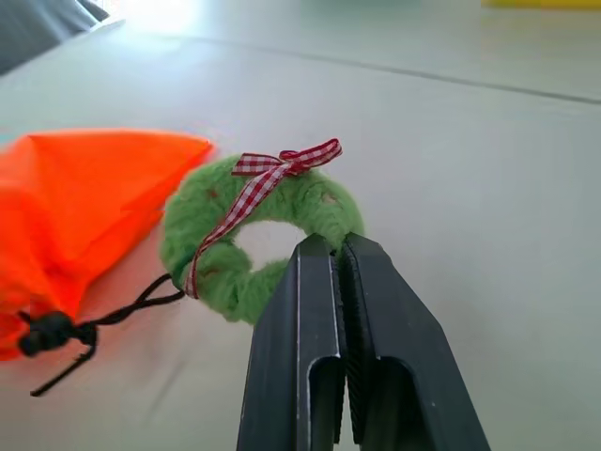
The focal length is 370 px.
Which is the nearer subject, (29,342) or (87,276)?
(29,342)

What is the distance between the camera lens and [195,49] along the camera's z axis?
446mm

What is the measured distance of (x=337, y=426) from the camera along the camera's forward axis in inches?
2.49

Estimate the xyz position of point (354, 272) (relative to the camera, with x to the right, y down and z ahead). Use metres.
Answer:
(0.012, 0.010, 0.074)

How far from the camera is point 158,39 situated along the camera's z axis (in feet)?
1.663

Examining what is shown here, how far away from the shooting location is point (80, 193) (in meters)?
0.219

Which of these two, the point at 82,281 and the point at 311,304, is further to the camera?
the point at 82,281

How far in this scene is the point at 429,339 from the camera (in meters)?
0.061

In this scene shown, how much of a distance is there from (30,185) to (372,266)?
0.202 meters

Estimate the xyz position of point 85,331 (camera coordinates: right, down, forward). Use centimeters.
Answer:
(-10.1, 5.2, 17.7)

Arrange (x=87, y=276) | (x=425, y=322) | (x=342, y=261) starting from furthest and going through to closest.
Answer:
(x=87, y=276)
(x=342, y=261)
(x=425, y=322)

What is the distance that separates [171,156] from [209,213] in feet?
0.525

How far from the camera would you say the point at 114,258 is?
217mm

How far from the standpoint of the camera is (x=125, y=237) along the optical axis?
0.730 ft

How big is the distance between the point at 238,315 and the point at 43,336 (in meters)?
0.111

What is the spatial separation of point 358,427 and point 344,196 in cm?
5.9

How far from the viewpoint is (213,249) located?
0.107 m

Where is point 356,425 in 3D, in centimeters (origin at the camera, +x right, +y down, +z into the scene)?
(1.1, 3.6, 6.7)

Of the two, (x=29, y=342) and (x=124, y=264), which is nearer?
(x=29, y=342)

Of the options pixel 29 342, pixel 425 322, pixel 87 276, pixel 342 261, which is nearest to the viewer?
pixel 425 322

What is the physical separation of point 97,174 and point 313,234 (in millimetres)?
186

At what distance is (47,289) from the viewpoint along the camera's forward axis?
17.4cm

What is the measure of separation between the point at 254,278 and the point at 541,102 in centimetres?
22.0
